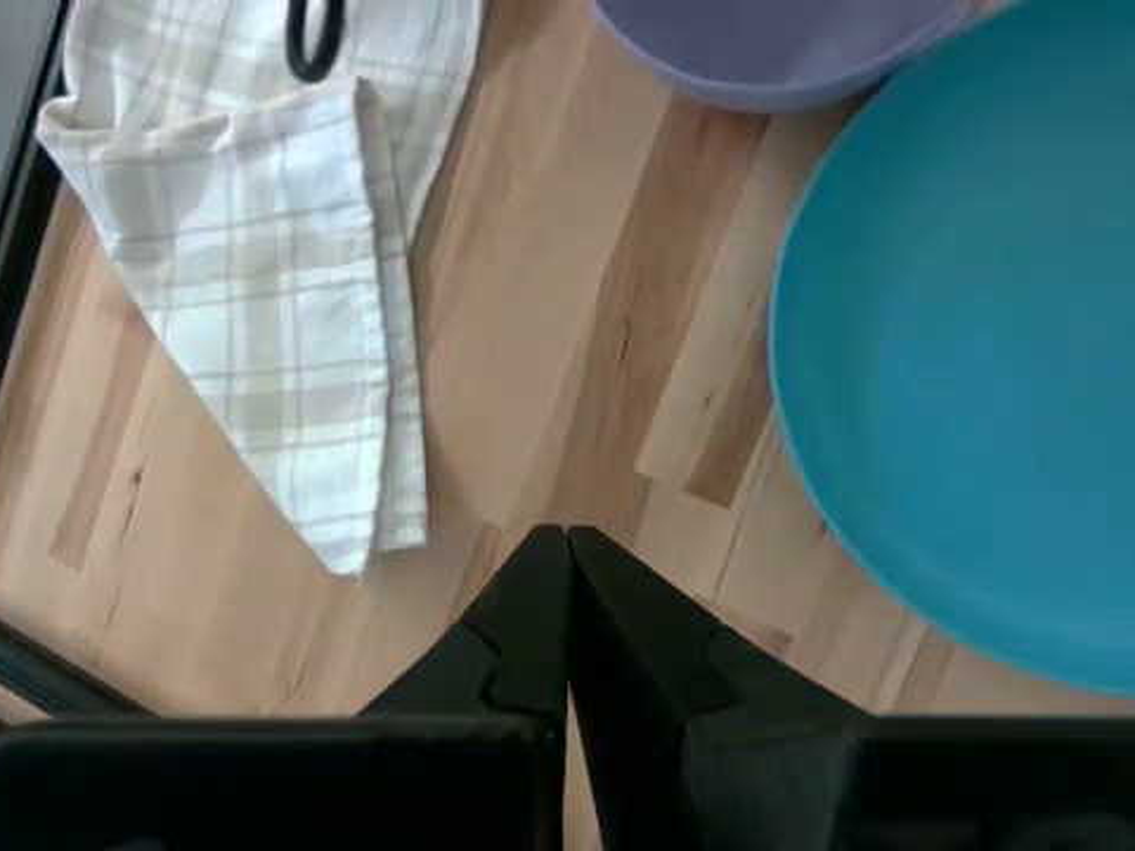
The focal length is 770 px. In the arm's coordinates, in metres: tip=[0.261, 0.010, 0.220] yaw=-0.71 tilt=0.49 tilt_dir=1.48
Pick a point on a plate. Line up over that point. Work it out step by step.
Plate: pixel (1013, 315)
Spot straight below the gripper: (695, 498)
Error right in the image ≈ 0.124 m
Error up in the image ≈ 0.072 m
Image right, in the arm's axes = (cos(yaw), sin(yaw)) = (cos(-0.71), sin(-0.71)) = (0.758, -0.652)
Image up, in the arm's axes = (-sin(yaw), cos(yaw)) = (0.652, 0.758)
Move = error right · image right + error up · image up = 0.124 · (0.758, -0.652) + 0.072 · (0.652, 0.758) = (0.141, -0.026) m
Goal = tip + move = (0.261, 0.010) + (0.141, -0.026) = (0.402, -0.016) m
Length of the move = √(0.141² + (-0.026)²) = 0.143 m
Already lined up (within 0.02 m)? 0.143 ≥ 0.02, so no
